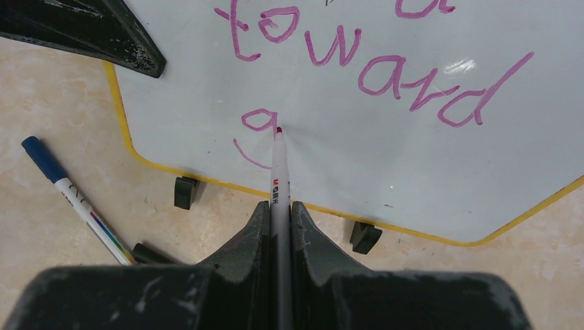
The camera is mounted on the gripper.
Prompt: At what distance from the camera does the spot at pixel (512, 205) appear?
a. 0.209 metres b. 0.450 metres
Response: a.

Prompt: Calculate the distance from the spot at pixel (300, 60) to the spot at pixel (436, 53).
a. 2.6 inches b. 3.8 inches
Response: a.

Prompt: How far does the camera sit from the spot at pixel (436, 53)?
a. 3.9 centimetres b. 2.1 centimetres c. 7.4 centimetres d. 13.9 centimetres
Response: d.

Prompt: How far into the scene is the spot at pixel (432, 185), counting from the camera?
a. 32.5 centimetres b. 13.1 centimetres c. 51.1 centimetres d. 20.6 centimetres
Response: d.

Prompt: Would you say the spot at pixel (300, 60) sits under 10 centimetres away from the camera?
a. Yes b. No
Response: b.

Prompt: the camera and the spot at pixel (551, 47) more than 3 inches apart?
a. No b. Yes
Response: b.

